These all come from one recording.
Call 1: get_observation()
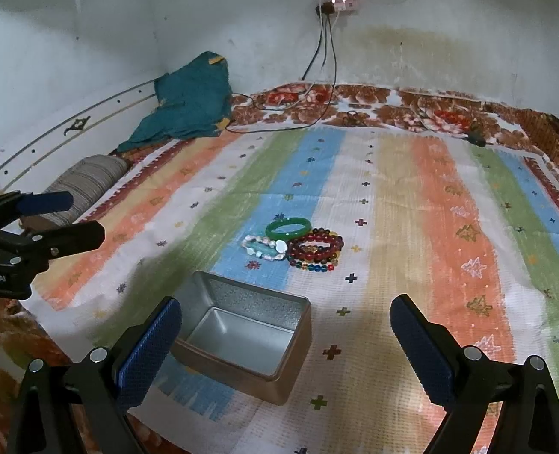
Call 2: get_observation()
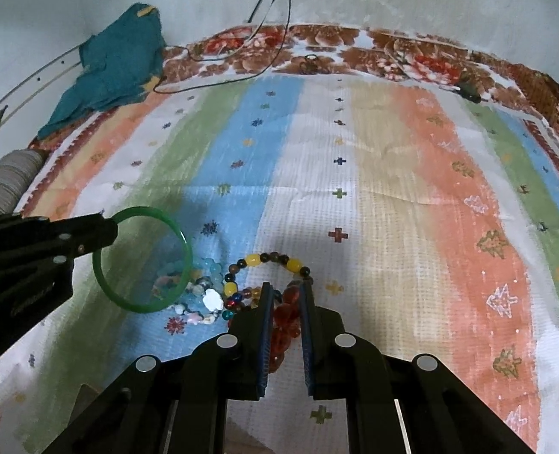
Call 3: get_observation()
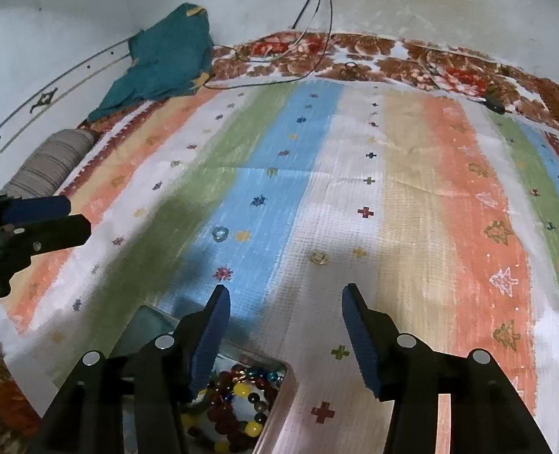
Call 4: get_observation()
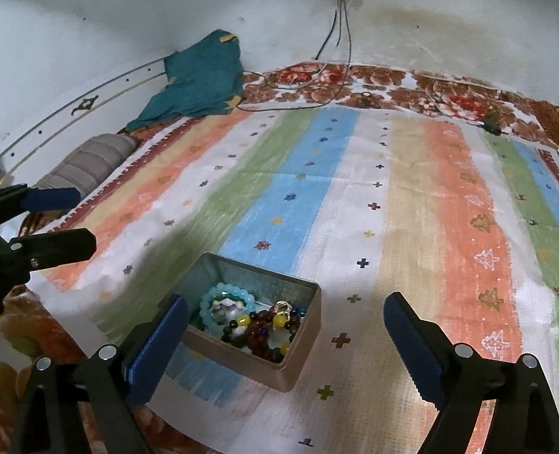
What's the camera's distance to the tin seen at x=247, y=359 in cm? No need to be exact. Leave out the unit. 19
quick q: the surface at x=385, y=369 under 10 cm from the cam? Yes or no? No
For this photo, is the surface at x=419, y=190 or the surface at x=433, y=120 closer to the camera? surface at x=419, y=190
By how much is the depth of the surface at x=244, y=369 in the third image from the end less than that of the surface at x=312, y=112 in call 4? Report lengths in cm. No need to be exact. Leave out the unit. 67
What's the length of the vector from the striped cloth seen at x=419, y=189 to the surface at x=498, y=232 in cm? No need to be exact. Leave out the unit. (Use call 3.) 13
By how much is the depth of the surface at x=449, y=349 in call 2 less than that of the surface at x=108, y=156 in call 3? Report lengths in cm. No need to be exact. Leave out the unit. 36
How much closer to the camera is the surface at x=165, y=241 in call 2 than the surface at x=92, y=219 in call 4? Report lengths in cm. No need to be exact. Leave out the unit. 21
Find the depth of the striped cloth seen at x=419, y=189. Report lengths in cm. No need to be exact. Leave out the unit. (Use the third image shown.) 32
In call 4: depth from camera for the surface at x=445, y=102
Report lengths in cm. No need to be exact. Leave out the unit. 69
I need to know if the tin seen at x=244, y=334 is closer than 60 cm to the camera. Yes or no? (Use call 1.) Yes
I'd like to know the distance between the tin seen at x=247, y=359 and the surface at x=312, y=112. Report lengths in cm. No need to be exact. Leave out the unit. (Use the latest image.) 72
